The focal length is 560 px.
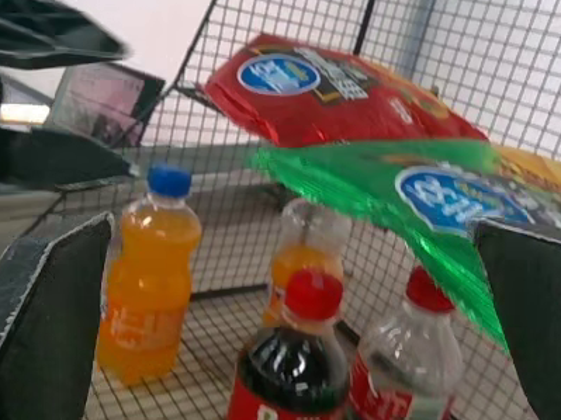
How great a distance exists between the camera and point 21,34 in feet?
0.52

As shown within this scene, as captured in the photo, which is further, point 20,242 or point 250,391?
point 250,391

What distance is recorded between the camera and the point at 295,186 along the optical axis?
0.21 metres

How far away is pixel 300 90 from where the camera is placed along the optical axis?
0.33 meters

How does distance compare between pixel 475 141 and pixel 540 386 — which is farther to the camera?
pixel 475 141

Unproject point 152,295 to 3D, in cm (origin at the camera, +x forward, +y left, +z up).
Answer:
(37.2, 8.6, -5.7)

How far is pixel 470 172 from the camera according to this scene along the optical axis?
0.808 ft

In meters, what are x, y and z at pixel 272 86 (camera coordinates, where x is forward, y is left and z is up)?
(0.334, 0.005, 0.075)

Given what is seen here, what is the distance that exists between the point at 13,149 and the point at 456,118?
0.940ft

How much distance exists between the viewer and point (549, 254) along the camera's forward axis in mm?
83

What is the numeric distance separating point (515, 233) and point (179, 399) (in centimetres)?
35.0

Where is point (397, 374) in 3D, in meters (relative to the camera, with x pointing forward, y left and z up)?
(0.326, -0.066, -0.093)

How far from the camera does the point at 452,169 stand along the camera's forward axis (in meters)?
0.24

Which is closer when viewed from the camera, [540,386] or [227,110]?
[540,386]

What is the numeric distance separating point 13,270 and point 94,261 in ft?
0.07

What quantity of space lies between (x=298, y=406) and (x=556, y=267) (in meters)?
0.23

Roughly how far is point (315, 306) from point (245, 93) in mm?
132

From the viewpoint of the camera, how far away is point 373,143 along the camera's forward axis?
26.1 centimetres

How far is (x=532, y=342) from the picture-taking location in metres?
0.09

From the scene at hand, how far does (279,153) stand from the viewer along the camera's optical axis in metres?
0.22

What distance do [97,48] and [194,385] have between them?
30.4cm
